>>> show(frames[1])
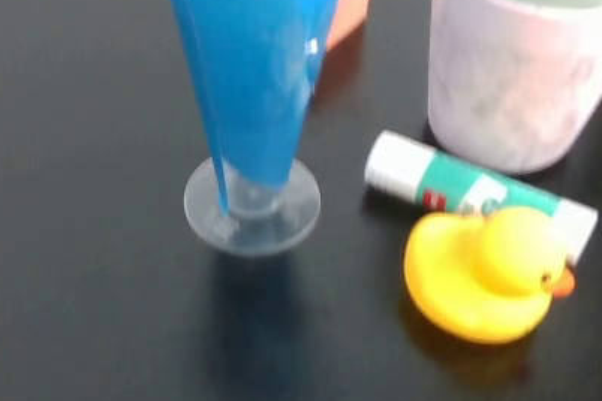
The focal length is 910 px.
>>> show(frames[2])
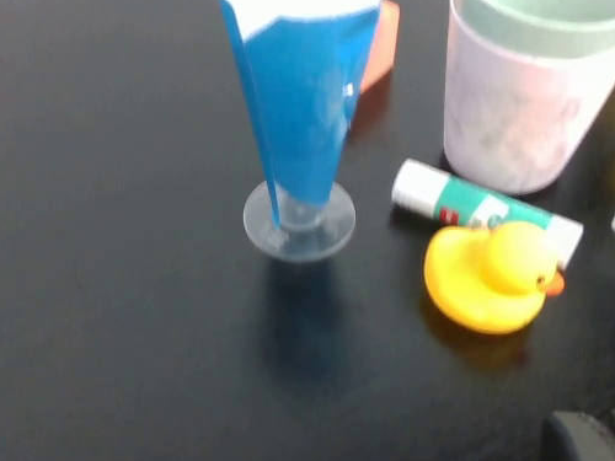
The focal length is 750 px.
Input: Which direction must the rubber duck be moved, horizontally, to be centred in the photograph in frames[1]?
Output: left
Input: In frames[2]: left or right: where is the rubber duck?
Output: right
